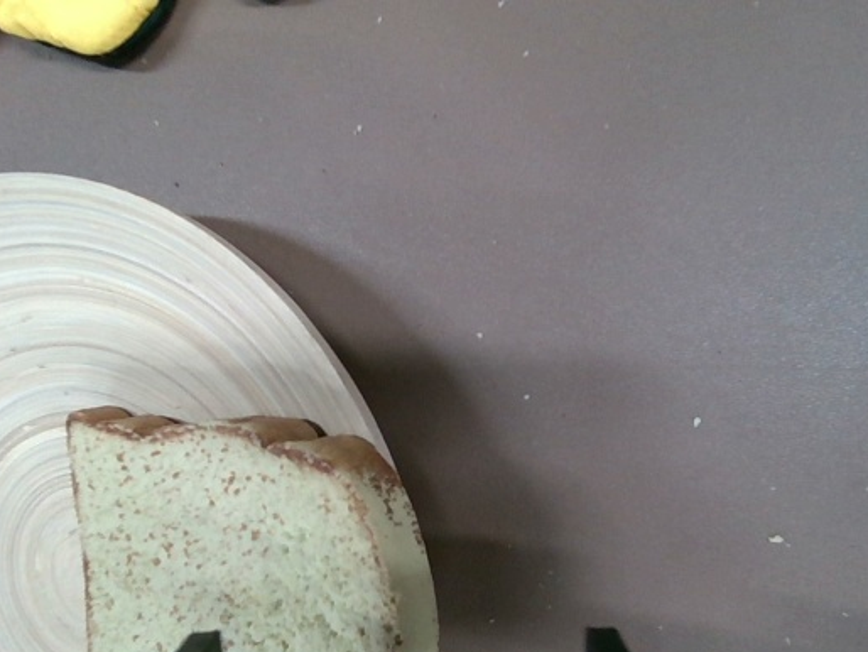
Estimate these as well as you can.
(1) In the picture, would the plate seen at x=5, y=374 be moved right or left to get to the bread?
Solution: Right.
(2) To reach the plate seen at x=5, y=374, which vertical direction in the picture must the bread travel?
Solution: Up.
